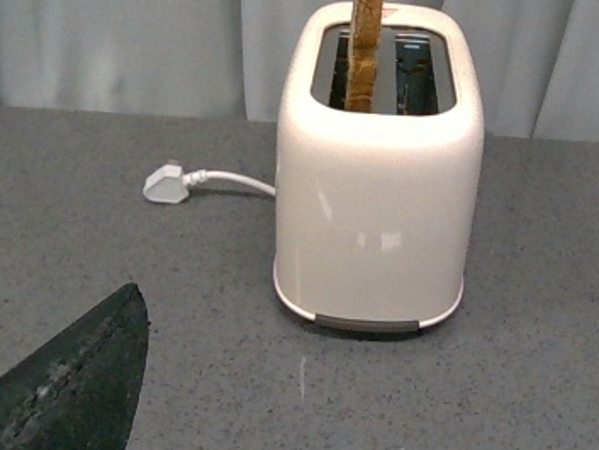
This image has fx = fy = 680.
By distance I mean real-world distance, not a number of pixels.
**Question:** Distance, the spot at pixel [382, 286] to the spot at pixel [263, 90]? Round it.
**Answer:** approximately 0.33 m

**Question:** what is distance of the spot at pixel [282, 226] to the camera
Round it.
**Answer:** approximately 0.44 m

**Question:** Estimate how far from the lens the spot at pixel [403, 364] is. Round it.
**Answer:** approximately 0.45 m

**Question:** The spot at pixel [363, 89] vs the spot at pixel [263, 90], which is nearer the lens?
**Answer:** the spot at pixel [363, 89]

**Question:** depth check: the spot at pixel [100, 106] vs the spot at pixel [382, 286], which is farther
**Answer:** the spot at pixel [100, 106]

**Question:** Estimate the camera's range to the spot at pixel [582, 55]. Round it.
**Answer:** approximately 0.62 m

